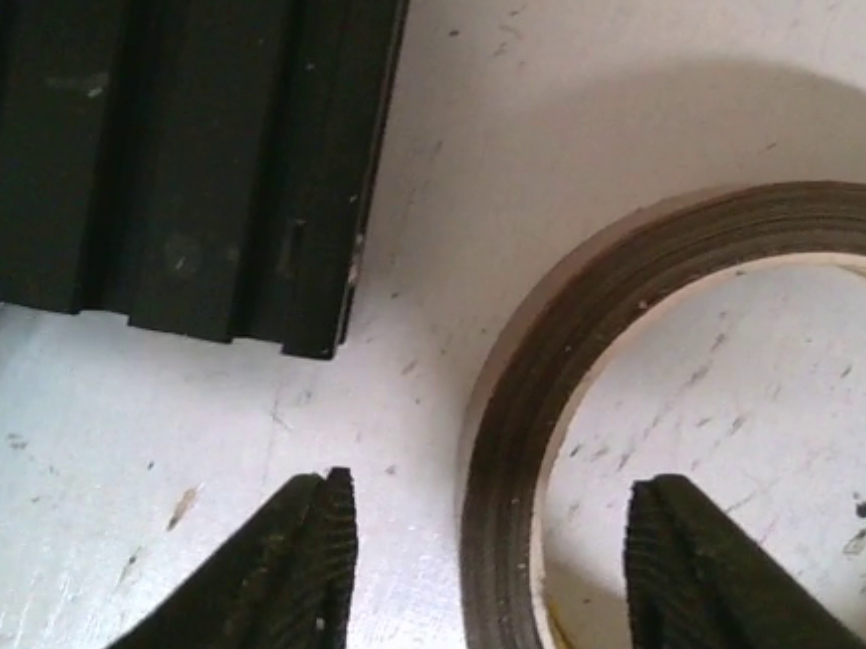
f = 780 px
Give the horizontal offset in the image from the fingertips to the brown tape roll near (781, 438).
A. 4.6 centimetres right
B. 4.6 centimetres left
A

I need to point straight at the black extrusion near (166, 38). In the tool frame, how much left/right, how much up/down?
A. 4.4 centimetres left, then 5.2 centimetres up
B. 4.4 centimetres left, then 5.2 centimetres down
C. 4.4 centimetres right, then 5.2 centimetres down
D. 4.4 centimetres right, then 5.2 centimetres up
A

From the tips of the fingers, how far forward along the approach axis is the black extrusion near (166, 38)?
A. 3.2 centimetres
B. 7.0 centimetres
A

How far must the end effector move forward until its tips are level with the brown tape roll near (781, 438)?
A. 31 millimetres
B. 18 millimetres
A

